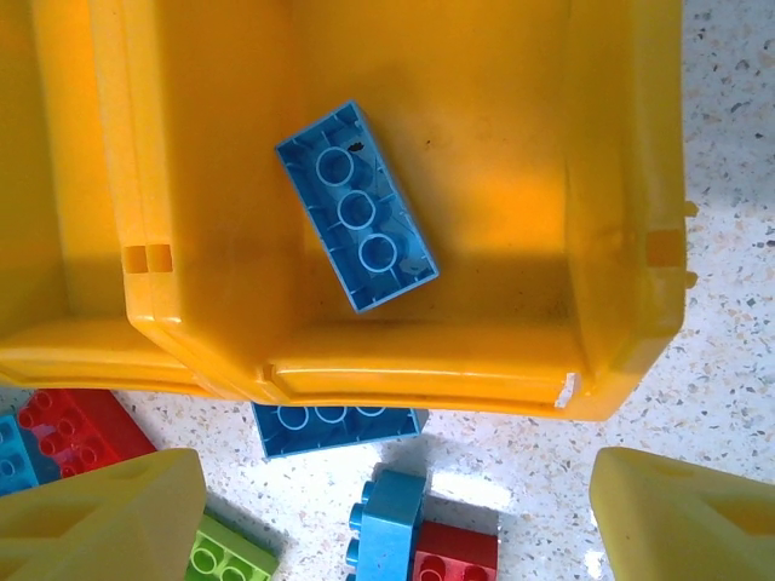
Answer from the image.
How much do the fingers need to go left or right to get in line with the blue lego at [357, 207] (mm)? 12 mm left
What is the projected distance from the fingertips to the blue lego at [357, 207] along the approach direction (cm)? 8.9 cm
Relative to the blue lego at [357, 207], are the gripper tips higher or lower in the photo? lower
